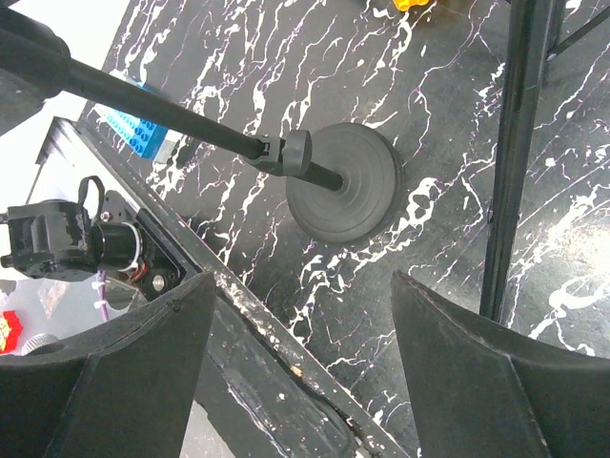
- left or right of the jaws: the mic stand at (348,186)
Tell me briefly.
- Right for the mic stand at (348,186).
- What's the z-distance of the mic stand at (348,186) from the camera? Tell me briefly.
- Depth: 35.5 cm.
